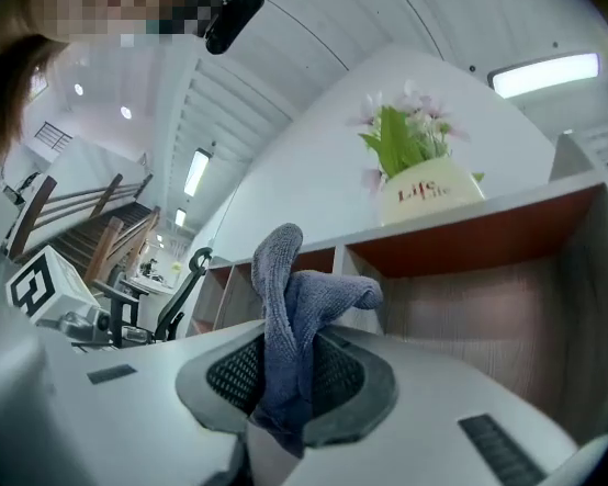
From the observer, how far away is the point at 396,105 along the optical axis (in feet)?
0.42

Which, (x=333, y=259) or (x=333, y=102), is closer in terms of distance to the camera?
(x=333, y=259)

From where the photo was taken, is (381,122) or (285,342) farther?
(381,122)

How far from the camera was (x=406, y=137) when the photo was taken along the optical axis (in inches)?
5.99

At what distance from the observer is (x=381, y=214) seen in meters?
0.18

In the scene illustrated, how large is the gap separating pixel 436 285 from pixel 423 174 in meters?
0.15

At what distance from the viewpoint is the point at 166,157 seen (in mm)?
2051

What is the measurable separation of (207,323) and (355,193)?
659mm

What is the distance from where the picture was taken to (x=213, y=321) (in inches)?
22.23

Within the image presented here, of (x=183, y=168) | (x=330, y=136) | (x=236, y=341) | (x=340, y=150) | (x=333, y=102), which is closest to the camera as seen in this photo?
(x=236, y=341)

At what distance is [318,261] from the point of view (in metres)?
0.23

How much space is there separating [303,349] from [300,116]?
1694 millimetres

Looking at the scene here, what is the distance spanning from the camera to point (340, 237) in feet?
0.59

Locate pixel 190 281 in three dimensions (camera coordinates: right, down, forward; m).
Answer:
(-0.617, 0.213, 0.778)

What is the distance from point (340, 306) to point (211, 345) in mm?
64

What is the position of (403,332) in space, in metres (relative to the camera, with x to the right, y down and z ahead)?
(0.140, 0.125, 0.200)

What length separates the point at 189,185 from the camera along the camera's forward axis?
7.194 ft

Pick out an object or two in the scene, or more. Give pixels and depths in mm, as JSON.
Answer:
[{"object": "cloth", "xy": [296, 305], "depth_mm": 82}]
